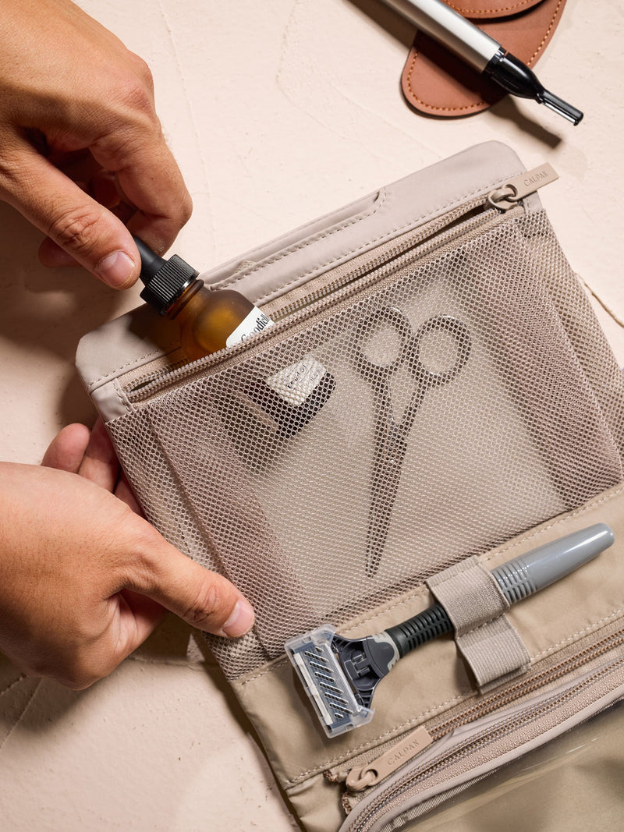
- the toiletry bottle located at column 228, row 331 real width (millimeters): 32
- distance from the scissors behind mesh located at column 384, row 408 to the razor located at column 377, row 653 (millimeters): 101
- point-to-point distance the razor blade cartridge located at column 327, row 681–the toiletry bottle located at column 228, row 331 (millimeters): 149
- longest side of the razor blade cartridge located at column 327, row 681 (millimeters): 43
- the calpak zipper pull tag located at column 388, row 760 measured length (millimeters): 41
- bigger of the scissors behind mesh located at column 384, row 408 and the razor located at column 377, row 653: razor
- the calpak zipper pull tag located at column 388, row 760 measured width (millimeters): 9
- the scissors behind mesh located at column 384, row 408 depth estimate (millimeters): 357
